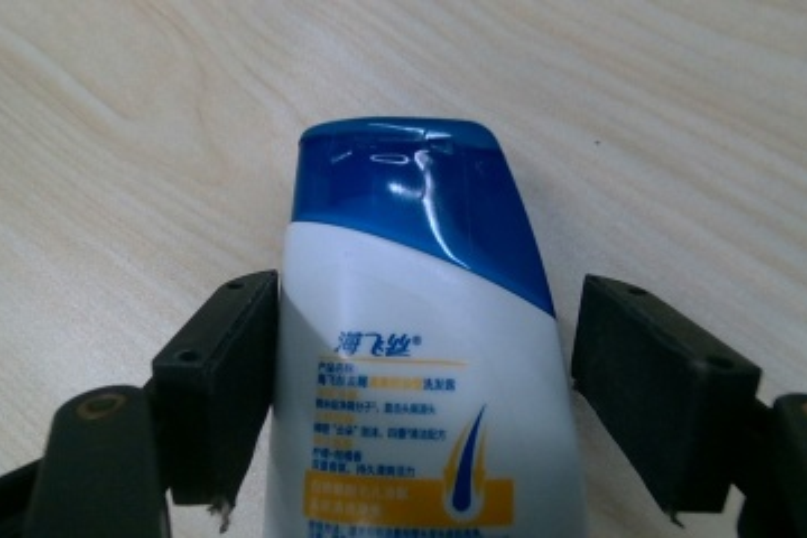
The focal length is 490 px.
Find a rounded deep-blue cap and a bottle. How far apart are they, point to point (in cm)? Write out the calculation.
Rounded deep-blue cap: at (406, 178), depth: about 8.8 cm
Bottle: at (422, 442), depth: about 7.9 cm
Gap across the image: about 4.5 cm
Depth gap = 8.8 - 7.9 = 0.9 cm
Distance = sqrt(gap across the image^2 + depth gap^2) = sqrt(4.5^2 + 0.9^2) = 4.6 cm
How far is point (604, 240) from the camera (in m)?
0.118
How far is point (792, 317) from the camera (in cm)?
11.2
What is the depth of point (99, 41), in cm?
13.7
